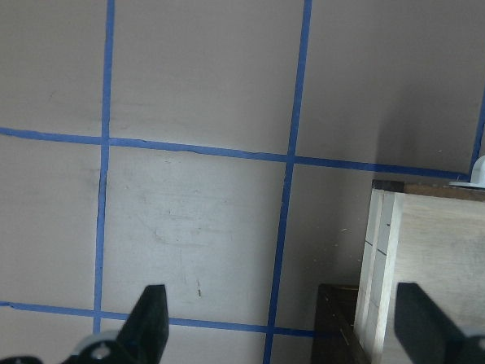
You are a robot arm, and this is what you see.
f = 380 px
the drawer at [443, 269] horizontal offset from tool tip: right by 6.9in
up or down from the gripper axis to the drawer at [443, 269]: down
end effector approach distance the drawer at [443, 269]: 8.6in
